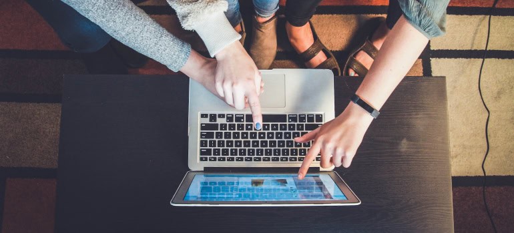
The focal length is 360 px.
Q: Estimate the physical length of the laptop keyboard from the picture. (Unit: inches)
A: Approx. 9.8 inches.
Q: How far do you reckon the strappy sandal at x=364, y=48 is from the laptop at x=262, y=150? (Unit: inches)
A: Approx. 23.1 inches.
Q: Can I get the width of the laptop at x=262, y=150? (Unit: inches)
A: Approx. 14.4 inches.
